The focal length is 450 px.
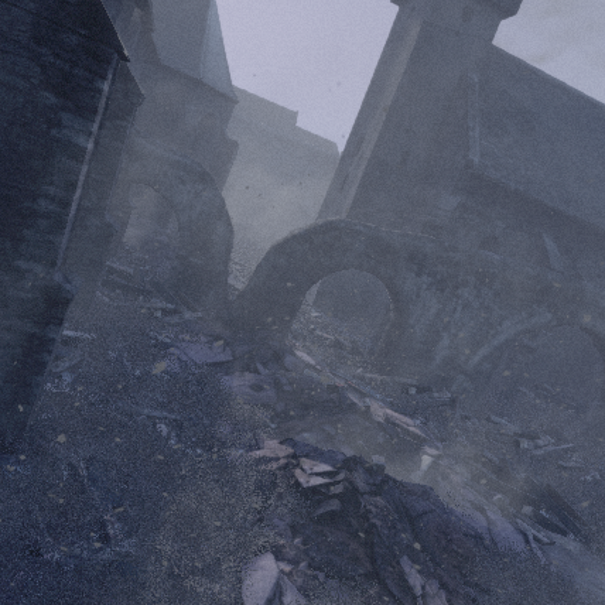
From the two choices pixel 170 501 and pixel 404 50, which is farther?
pixel 404 50

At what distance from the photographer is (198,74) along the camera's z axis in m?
19.9

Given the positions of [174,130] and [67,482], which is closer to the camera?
[67,482]

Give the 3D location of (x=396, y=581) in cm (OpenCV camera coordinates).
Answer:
(105, 314, 571)

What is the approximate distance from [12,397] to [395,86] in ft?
54.7

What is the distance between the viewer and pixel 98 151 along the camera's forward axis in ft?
27.8

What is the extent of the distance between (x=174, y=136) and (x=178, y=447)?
17773 millimetres

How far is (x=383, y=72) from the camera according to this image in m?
18.5

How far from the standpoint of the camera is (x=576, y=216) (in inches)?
673

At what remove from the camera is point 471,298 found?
13.0m

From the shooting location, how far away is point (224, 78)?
21.7 meters

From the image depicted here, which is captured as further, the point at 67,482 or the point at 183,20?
the point at 183,20

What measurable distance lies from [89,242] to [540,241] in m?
15.8

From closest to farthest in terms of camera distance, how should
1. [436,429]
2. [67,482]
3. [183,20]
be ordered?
1. [67,482]
2. [436,429]
3. [183,20]

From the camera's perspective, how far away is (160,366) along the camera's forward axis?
8786 millimetres

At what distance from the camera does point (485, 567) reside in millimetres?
7186

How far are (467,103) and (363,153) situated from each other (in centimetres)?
420

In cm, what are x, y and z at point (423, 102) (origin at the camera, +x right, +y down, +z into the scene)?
(475, -795, 1730)

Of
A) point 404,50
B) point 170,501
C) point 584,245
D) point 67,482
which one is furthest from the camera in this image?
point 584,245

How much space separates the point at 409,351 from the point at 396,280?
6.85 feet

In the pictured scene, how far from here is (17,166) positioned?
4601 millimetres

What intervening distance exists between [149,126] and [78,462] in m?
18.7

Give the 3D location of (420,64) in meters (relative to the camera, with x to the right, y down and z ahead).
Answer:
(4.56, -9.28, 16.80)
